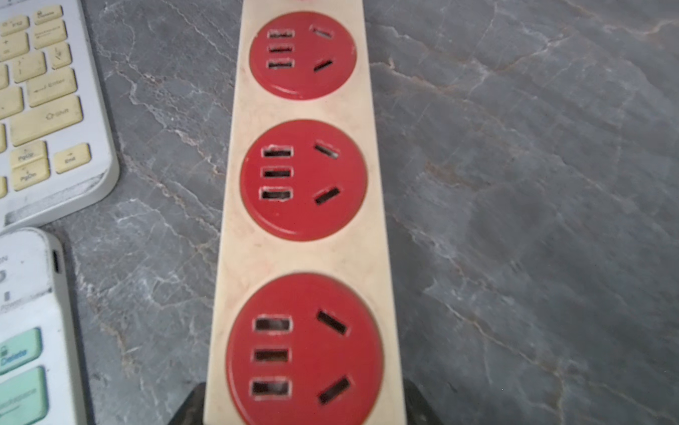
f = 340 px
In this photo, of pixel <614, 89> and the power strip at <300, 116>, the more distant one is pixel <614, 89>.
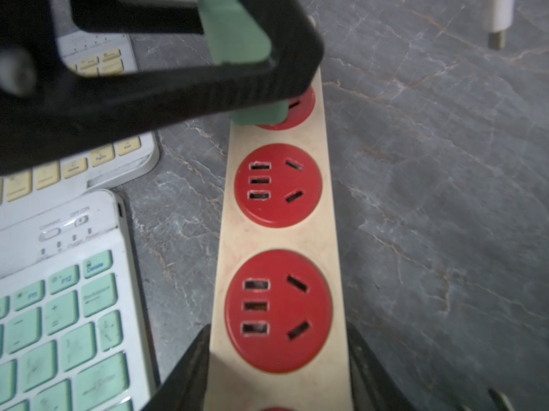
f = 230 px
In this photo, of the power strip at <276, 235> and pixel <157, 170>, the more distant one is pixel <157, 170>.
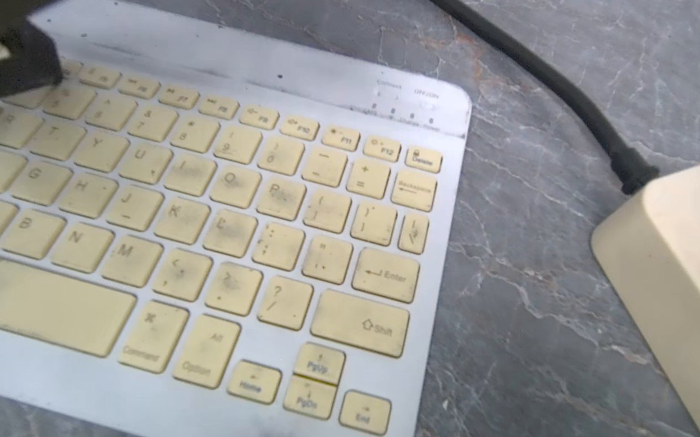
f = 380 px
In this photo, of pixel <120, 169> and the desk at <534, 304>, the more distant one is pixel <120, 169>.
